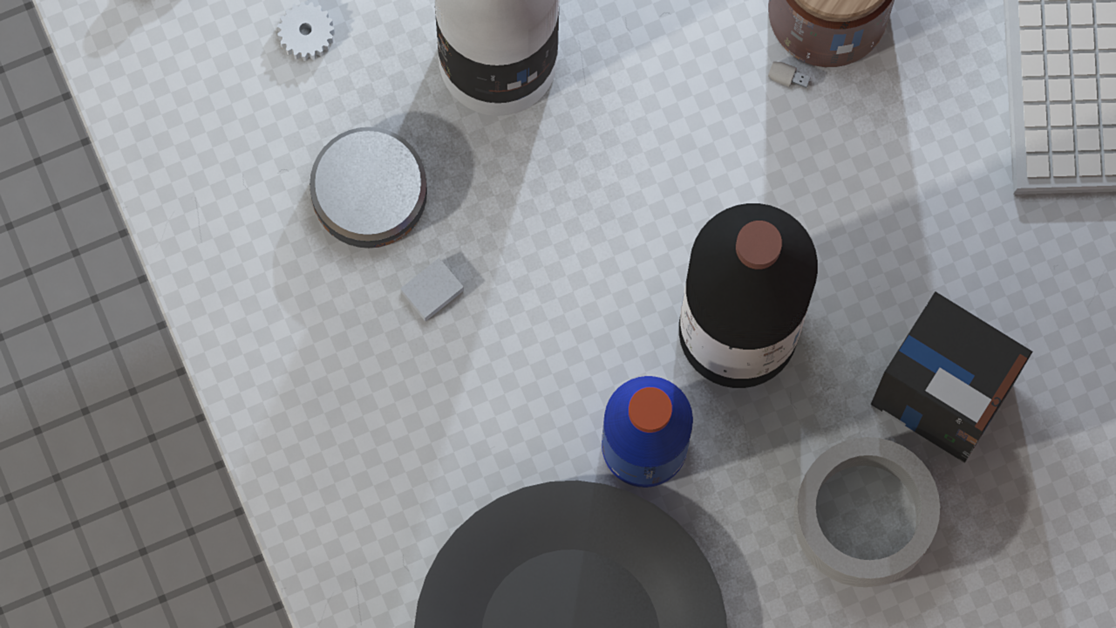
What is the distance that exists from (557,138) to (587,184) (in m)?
0.04

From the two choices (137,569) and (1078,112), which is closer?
(1078,112)

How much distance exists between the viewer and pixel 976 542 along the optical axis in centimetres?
342.8

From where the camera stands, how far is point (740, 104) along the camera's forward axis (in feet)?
11.45

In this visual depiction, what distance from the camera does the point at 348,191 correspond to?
343.8cm

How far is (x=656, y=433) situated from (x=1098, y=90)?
17.60 inches

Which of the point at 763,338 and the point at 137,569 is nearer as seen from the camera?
the point at 763,338

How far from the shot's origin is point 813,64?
3487mm

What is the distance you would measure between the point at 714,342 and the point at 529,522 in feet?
0.70

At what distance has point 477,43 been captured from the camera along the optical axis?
10.760ft

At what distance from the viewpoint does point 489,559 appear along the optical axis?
3.41m

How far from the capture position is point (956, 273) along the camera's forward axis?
3466 millimetres

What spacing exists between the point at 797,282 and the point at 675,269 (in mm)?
272

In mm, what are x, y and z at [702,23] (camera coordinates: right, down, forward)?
(107, -215, 3500)

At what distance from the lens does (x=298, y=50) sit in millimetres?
3479

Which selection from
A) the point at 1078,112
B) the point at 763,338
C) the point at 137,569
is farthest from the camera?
the point at 137,569

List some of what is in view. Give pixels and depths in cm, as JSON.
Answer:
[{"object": "bottle", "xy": [746, 294], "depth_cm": 319.2}]

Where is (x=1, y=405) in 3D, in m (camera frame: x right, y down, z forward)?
(-0.513, 0.084, 4.356)
